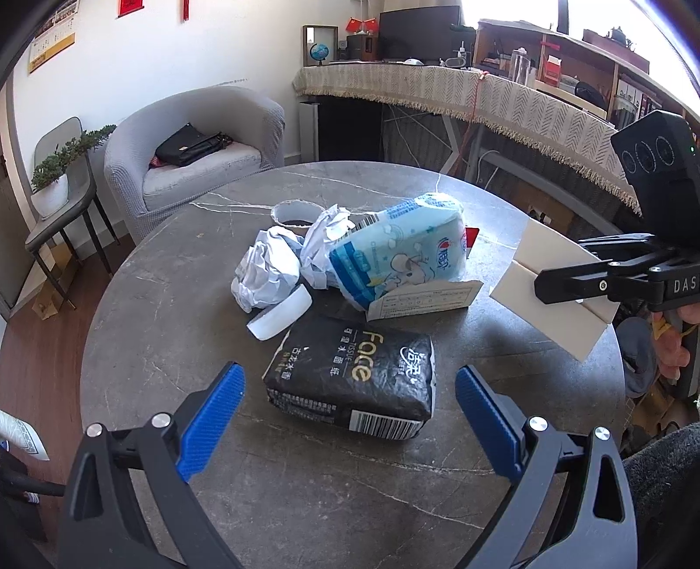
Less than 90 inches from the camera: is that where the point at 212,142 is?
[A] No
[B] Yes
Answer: B
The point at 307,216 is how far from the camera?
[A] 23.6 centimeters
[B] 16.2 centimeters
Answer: A
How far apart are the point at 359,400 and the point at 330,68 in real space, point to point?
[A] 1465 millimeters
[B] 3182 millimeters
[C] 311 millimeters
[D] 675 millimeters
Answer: A
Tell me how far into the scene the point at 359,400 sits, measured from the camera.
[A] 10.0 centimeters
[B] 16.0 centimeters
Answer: A
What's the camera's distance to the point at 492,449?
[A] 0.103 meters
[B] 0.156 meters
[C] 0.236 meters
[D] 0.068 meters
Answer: D
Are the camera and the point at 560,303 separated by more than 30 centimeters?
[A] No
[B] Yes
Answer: A
